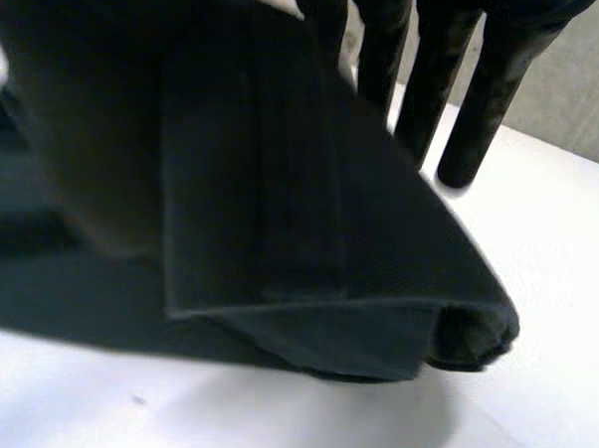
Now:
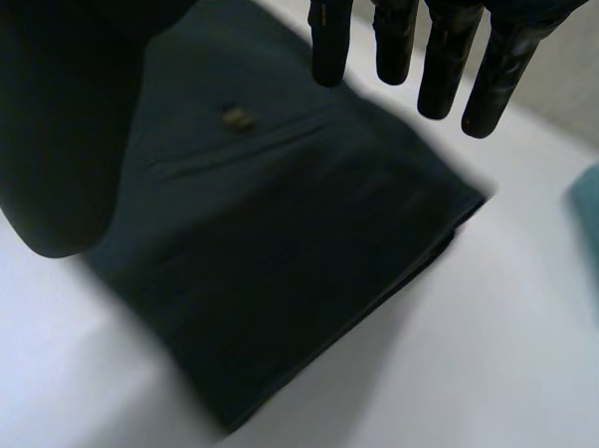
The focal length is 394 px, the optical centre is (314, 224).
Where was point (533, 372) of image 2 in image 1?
out of view
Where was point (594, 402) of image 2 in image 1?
out of view
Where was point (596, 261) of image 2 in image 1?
out of view
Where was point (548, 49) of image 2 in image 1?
out of view
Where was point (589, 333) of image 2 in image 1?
out of view
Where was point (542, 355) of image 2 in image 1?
out of view
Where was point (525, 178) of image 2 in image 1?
out of view
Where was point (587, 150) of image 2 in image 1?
out of view
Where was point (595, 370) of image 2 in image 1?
out of view
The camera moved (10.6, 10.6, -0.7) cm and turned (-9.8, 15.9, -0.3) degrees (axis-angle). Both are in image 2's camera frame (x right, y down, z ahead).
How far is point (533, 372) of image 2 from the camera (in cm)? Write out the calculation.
Match in image 1: out of view, so can't triangulate
Depth by eye ~ 20.5 cm
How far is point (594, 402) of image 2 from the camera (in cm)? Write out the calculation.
Match in image 1: out of view, so can't triangulate
Depth by eye ~ 20.3 cm
